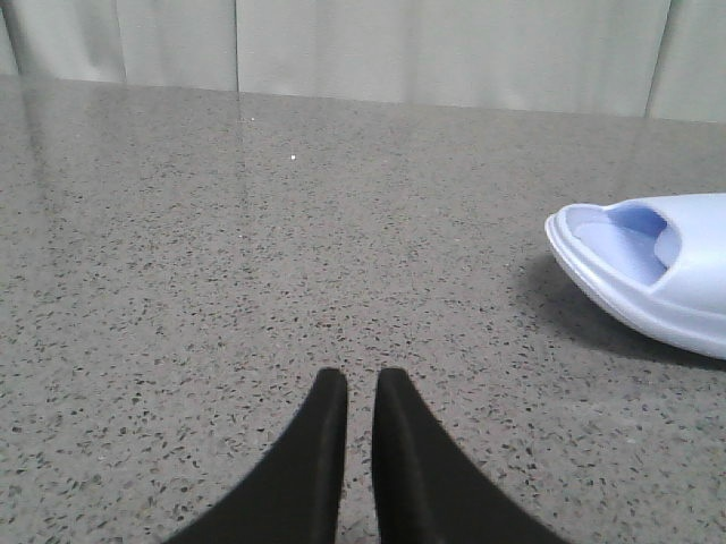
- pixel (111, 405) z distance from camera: 20.3 centimeters
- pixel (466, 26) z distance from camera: 57.7 centimeters
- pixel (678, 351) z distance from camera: 24.9 centimeters
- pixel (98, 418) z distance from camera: 19.7 centimeters
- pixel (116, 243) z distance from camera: 30.7 centimeters
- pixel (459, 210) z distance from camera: 37.1 centimeters
